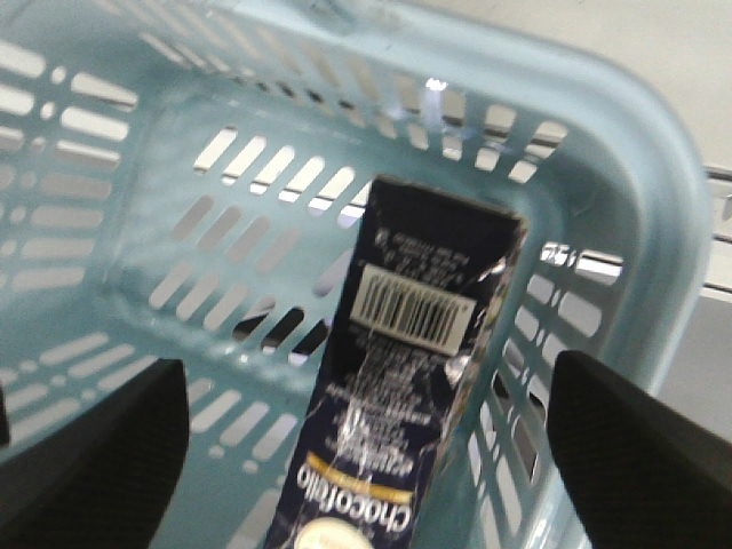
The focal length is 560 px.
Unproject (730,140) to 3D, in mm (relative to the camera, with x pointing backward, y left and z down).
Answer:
(-341, -218, -69)

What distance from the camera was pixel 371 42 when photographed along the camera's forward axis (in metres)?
0.156

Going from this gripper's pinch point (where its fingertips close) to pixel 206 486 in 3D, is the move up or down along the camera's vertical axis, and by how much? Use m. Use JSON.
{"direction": "down", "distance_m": 0.078}

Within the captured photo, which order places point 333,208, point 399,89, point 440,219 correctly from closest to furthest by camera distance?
point 440,219
point 399,89
point 333,208

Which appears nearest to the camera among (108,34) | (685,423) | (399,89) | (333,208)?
(685,423)

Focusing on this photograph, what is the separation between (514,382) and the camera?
9.41 inches

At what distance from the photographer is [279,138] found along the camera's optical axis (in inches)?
13.33

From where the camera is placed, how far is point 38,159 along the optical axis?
0.272 m

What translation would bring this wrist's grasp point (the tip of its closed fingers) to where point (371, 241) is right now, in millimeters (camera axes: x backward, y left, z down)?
(-30, -1, -34)

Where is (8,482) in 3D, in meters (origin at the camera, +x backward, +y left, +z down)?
(-0.071, 0.045, 0.028)

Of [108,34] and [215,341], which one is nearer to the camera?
[108,34]

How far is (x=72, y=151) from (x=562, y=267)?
0.810 feet

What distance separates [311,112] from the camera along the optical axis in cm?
32.5

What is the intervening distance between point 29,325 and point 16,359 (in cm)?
2.7

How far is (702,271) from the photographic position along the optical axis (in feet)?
0.472

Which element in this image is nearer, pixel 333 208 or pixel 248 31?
pixel 248 31

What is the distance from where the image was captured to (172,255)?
35.3cm

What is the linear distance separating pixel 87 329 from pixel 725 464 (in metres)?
0.333

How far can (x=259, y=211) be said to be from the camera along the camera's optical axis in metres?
0.344

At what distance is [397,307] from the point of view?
0.149m

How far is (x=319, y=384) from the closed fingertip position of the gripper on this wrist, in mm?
45

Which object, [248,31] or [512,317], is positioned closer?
[248,31]

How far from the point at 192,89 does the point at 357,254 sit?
0.234m

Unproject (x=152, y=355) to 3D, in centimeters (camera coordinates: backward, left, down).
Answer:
(-33.5, 12.6, 5.9)

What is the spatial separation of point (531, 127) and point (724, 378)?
0.818 ft

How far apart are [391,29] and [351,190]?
0.183 m

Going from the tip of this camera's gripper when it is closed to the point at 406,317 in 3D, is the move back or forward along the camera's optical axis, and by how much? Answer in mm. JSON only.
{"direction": "forward", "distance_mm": 28}
